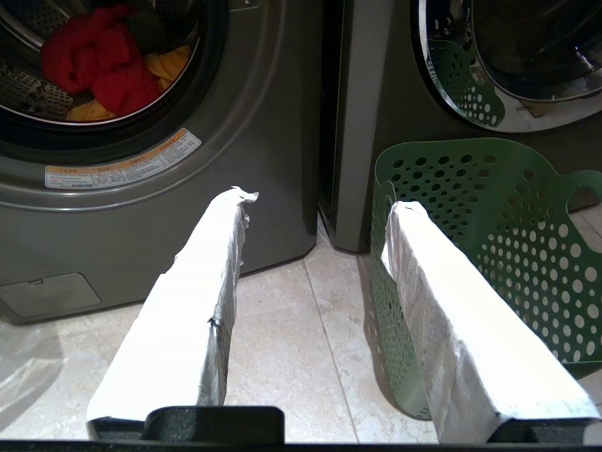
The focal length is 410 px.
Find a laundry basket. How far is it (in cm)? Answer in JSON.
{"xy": [492, 192], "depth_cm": 71.7}
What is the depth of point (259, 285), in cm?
87.0
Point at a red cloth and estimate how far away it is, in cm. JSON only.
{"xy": [93, 61], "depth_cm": 68.1}
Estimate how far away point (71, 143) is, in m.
0.613
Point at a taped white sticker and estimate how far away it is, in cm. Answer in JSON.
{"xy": [68, 177], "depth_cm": 60.5}
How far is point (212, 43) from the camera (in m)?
0.538
